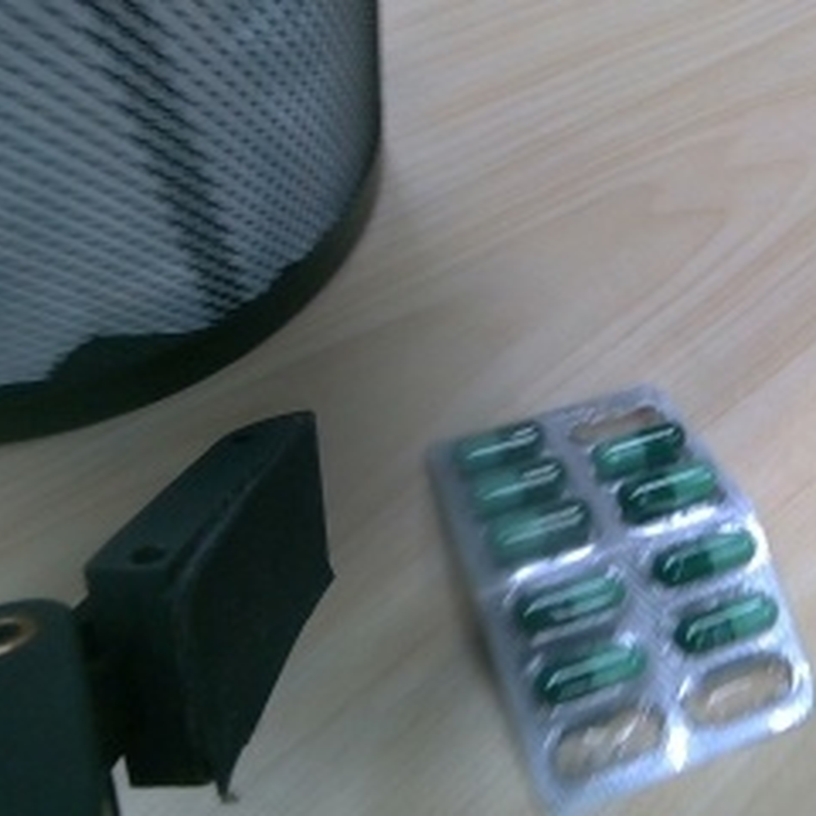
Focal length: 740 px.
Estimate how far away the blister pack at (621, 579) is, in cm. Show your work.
Actual size ≈ 8.1 cm
Opposite edges: (565, 409), (684, 767)
Size in the image = √((684 - 565)² + (767 - 409)²) = 377 px
Depth = focal length × actual size / size in the image = 740 × 8.1 / 377 = 15.9 cm
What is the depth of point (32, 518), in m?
0.156
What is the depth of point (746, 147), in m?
0.240
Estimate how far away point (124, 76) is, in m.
0.116
